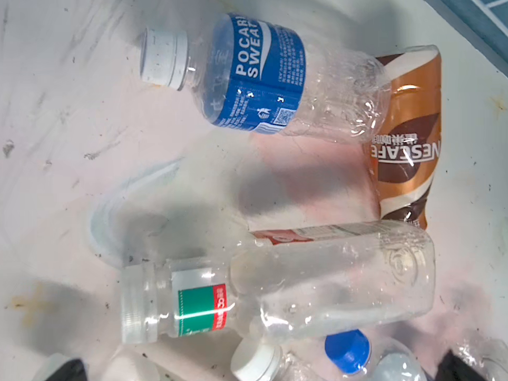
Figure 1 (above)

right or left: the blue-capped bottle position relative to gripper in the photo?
right
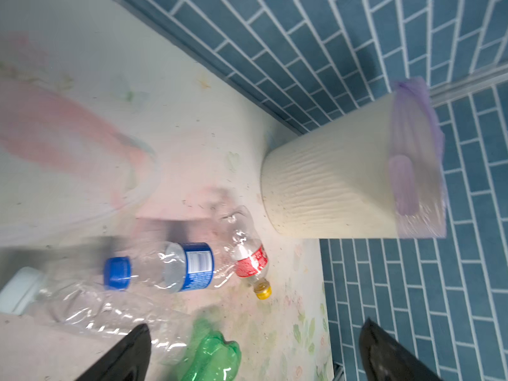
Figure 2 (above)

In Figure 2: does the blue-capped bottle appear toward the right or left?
left
